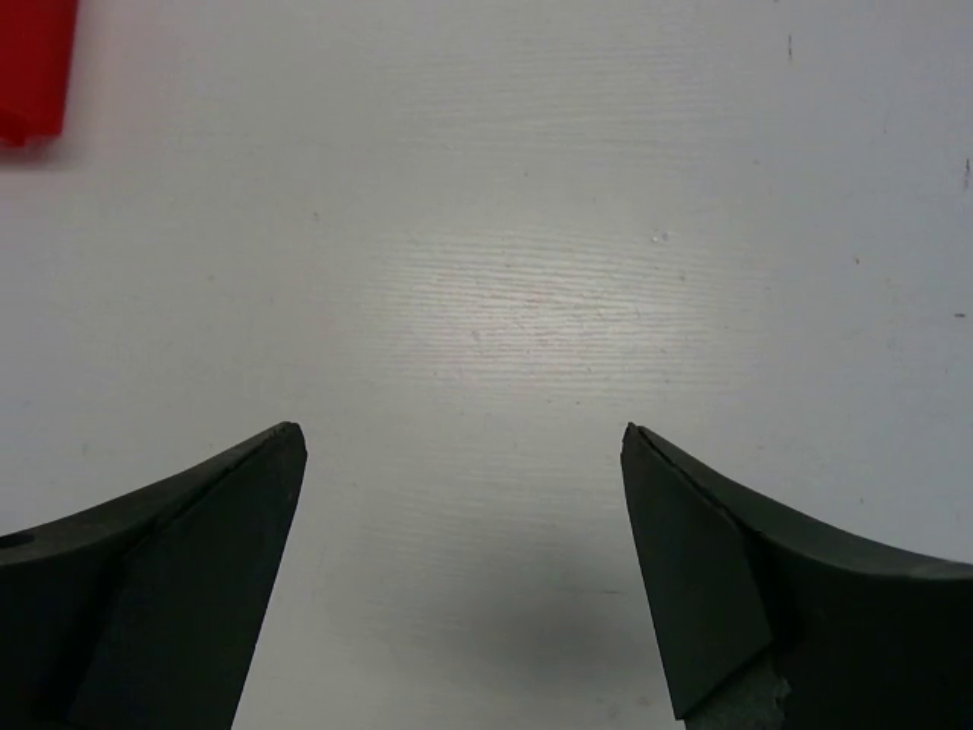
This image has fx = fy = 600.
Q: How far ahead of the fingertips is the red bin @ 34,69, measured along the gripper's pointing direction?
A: 0.273 m.
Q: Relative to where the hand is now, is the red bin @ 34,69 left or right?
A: Left.
